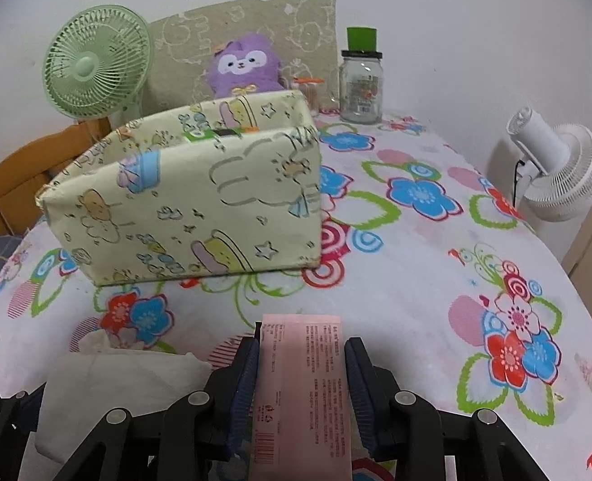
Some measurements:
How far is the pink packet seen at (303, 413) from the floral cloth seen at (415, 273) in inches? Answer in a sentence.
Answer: That's roughly 5.1 inches.
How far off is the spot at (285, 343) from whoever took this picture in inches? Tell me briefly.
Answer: Estimated at 4.6 inches.
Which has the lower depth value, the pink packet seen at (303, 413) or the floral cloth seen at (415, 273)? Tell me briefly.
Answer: the pink packet
